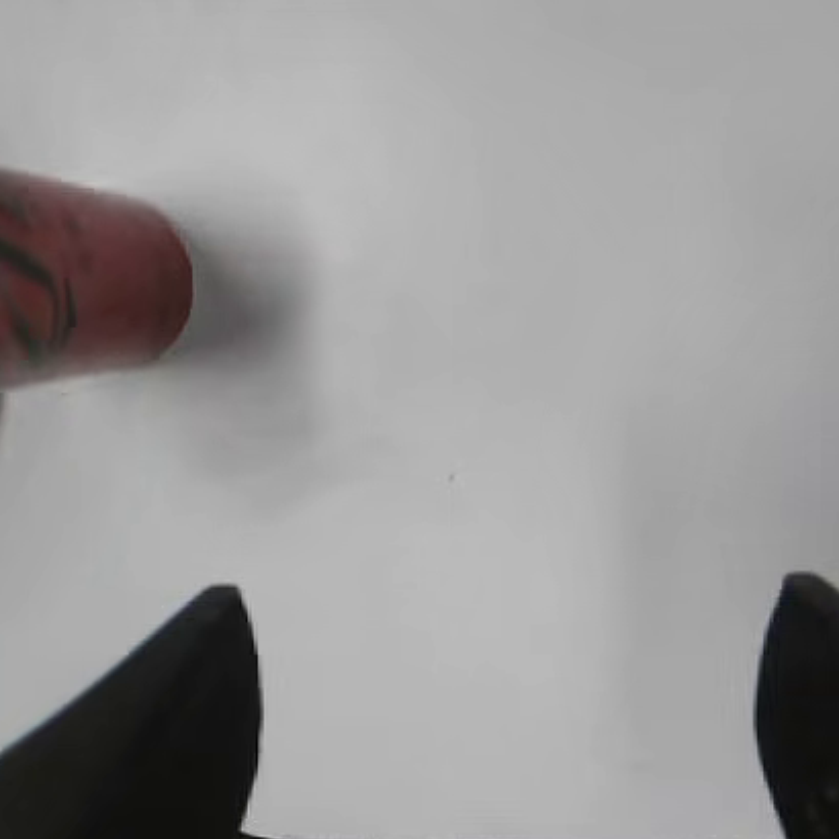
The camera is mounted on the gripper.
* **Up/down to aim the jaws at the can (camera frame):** up
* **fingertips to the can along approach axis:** 0.121 meters
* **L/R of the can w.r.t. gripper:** left
